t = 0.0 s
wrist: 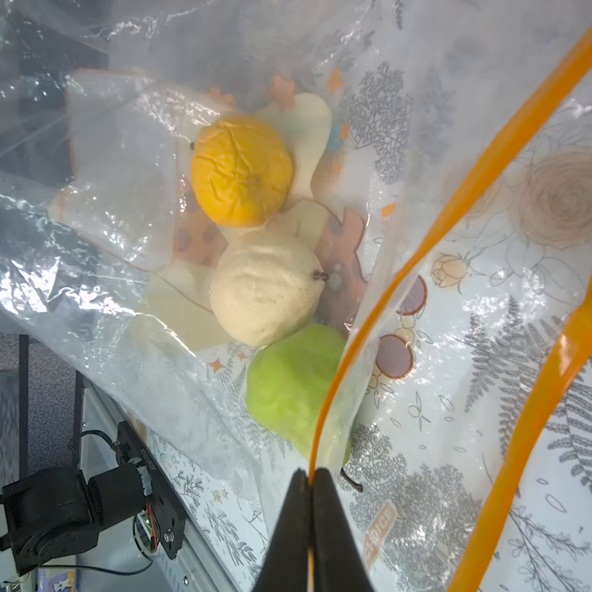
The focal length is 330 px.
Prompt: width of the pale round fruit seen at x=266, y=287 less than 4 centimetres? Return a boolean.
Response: False

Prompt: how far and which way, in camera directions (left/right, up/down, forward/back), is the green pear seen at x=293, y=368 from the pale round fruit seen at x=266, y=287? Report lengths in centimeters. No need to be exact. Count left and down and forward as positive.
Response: (-2, 4, 0)

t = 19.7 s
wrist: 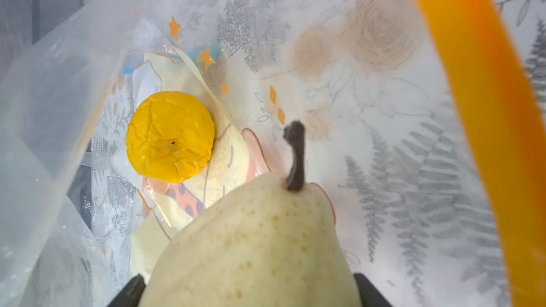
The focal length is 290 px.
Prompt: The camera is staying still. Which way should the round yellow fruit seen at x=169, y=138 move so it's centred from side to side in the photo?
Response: right

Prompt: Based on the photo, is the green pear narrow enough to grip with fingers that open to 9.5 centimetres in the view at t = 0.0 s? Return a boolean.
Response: True

